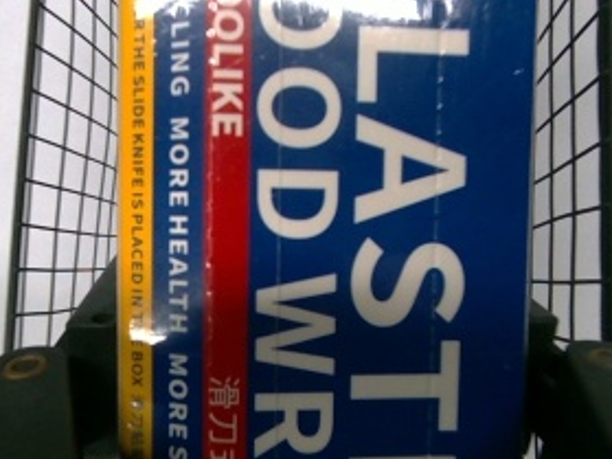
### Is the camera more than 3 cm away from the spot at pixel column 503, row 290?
Yes.

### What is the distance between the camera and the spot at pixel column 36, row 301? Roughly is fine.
21 cm.

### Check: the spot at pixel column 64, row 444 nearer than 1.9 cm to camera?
No.

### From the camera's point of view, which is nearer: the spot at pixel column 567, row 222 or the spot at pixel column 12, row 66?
The spot at pixel column 567, row 222.

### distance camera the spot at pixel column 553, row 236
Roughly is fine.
18 cm.

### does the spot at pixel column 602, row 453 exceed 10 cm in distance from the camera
No.

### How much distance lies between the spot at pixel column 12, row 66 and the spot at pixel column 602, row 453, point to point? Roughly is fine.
26 cm.

